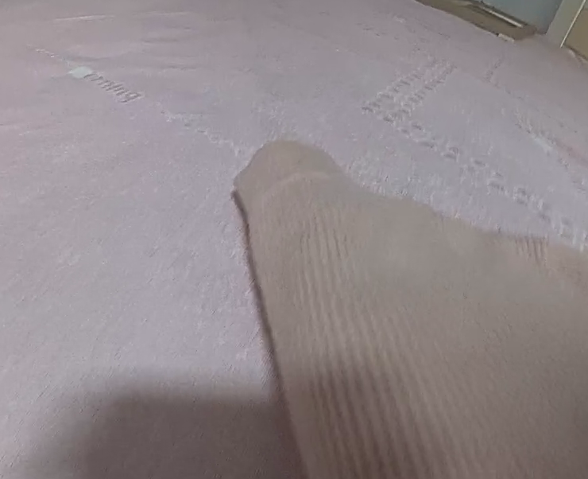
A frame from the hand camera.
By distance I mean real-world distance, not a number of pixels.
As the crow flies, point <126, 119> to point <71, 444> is 28 cm.
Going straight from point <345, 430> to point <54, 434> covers 11 cm.
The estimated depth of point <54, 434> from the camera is 16 cm.
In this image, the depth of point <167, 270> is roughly 24 cm.
